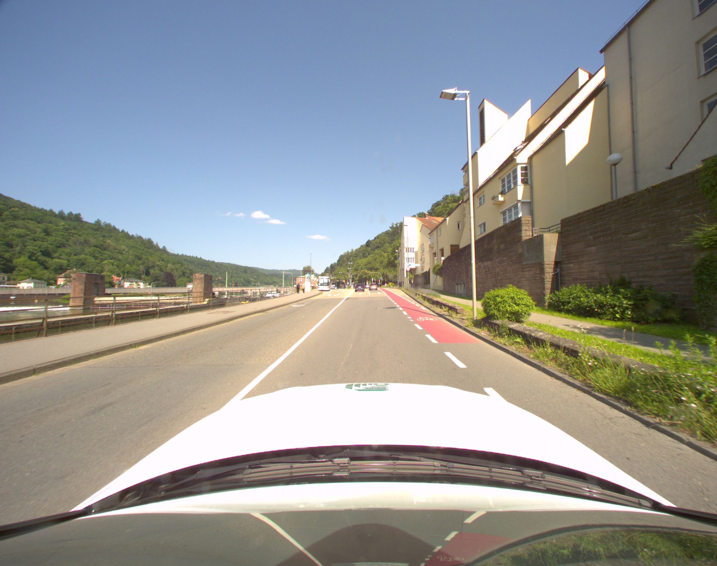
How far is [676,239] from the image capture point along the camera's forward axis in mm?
7219

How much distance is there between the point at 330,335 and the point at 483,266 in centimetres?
1323

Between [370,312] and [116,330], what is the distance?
966 cm

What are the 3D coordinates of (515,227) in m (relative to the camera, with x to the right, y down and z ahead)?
(7.68, -2.71, 13.54)

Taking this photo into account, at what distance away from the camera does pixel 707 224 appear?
5700 millimetres

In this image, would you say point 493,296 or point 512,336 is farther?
point 493,296

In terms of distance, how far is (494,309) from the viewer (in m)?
7.66

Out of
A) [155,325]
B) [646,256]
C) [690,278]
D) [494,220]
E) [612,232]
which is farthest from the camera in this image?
[494,220]

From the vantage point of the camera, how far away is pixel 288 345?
6871 mm

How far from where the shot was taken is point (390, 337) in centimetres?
742

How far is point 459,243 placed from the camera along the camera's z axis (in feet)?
115

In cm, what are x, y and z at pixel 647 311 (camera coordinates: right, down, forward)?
(757, 79, 717)

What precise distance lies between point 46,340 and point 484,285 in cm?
1923

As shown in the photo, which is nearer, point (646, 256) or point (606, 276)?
point (646, 256)

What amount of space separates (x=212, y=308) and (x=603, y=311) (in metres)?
17.7

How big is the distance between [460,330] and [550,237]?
668 centimetres

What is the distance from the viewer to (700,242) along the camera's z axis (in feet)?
19.5

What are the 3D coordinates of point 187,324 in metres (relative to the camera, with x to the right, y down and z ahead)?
(-6.73, 1.61, 10.26)

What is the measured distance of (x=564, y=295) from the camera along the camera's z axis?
9.55m

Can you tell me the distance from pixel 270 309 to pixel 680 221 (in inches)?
711

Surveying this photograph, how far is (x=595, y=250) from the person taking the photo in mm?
9701

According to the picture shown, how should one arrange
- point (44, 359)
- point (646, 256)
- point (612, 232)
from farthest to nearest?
1. point (612, 232)
2. point (646, 256)
3. point (44, 359)

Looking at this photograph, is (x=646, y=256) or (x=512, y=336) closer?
(x=512, y=336)
